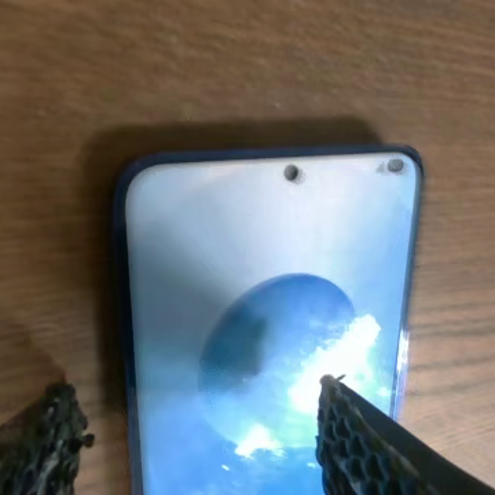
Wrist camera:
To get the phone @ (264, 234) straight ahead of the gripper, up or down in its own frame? up
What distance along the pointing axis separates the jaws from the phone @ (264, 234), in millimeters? about 11 mm
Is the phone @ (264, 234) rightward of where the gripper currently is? yes
